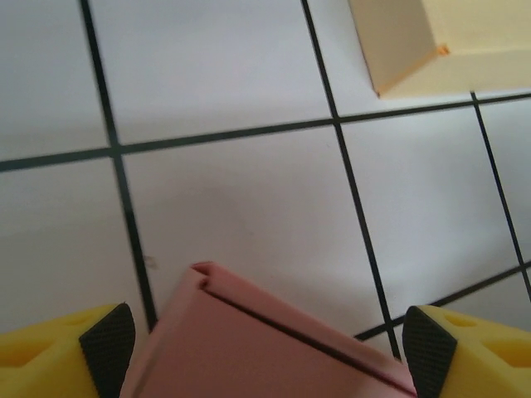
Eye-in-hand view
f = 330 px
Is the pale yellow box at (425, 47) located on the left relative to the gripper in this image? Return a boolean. False
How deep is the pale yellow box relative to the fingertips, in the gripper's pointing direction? 8.2 centimeters
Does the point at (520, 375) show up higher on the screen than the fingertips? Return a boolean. False
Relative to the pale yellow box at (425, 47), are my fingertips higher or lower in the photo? Lower
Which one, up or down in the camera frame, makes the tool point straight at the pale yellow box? Up
